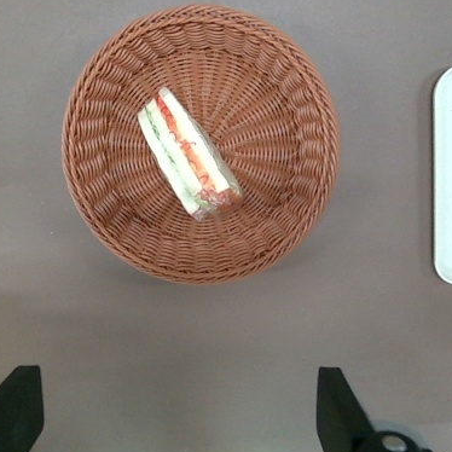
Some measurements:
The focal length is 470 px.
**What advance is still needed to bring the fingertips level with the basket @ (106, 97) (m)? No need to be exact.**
0.37 metres

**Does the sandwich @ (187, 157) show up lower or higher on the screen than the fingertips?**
higher

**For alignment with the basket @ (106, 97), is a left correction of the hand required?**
yes

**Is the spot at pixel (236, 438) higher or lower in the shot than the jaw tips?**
lower

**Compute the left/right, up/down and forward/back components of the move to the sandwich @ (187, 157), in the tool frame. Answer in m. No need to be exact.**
0.02 metres to the left, 0.07 metres up and 0.30 metres forward

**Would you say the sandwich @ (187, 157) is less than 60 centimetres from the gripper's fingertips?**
yes

